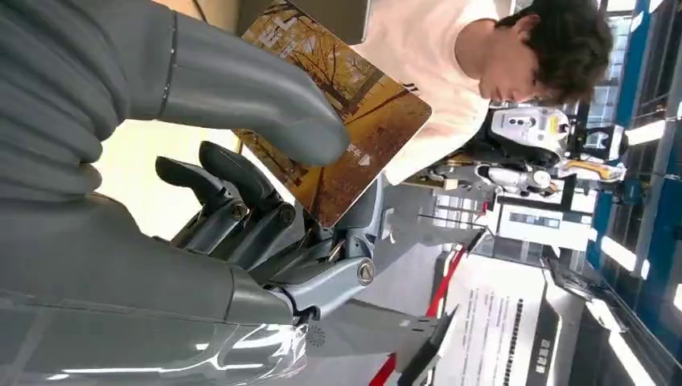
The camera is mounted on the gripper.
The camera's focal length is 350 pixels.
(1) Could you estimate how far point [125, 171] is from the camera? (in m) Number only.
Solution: 0.40
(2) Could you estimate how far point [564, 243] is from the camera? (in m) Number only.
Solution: 5.50
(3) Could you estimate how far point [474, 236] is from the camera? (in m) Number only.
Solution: 3.31
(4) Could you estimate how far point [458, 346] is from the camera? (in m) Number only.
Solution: 6.06
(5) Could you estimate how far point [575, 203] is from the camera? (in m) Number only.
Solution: 5.51
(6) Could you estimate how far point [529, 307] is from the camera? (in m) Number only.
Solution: 5.65
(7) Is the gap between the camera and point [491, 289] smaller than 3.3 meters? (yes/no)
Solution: no
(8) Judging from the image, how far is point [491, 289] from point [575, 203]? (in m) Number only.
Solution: 1.92
